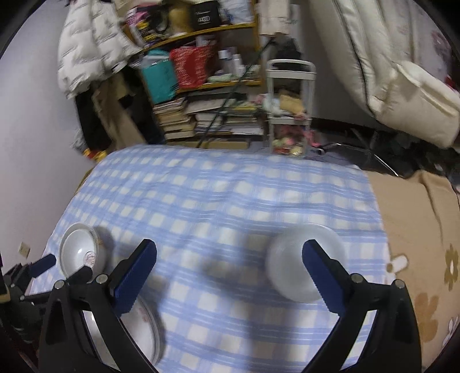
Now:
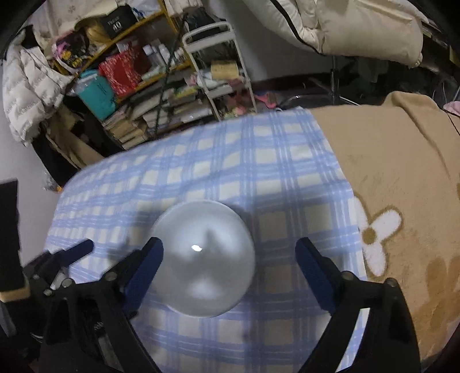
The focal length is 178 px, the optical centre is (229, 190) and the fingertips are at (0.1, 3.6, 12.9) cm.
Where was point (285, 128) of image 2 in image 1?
[352, 184]
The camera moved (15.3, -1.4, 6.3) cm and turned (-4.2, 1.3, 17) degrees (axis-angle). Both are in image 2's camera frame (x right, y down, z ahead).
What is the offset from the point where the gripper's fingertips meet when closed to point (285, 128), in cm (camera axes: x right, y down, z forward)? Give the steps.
Same point in image 1: (352, 184)
Lens distortion: too large to triangulate
Depth ≈ 26.3 cm
Right of the camera ≈ 9.1 cm
Down from the camera ≈ -10.0 cm
From the fingertips = (right, down, depth) − fingertips = (9.1, -10.0, 26.3) − (0.1, 3.6, 12.9) = (9.0, -13.6, 13.4) cm
Is that point where the fingertips would close? no
